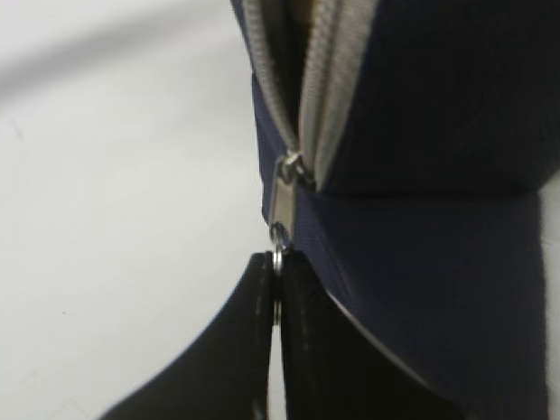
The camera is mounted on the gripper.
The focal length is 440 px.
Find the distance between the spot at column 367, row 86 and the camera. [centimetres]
6.6 cm

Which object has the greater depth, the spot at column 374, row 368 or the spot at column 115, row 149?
the spot at column 115, row 149

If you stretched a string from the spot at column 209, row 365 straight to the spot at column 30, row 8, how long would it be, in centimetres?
55.9 cm

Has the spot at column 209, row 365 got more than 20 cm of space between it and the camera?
no

